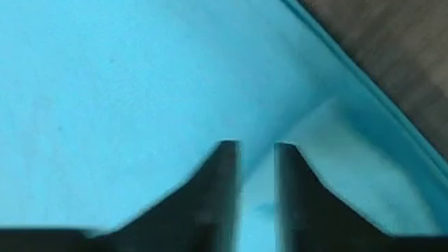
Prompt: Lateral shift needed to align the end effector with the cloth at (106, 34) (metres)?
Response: 0.066m left

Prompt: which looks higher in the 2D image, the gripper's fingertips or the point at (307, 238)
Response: the gripper's fingertips

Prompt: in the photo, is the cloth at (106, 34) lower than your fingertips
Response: no

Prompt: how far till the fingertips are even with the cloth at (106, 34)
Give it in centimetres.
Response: 8.3cm

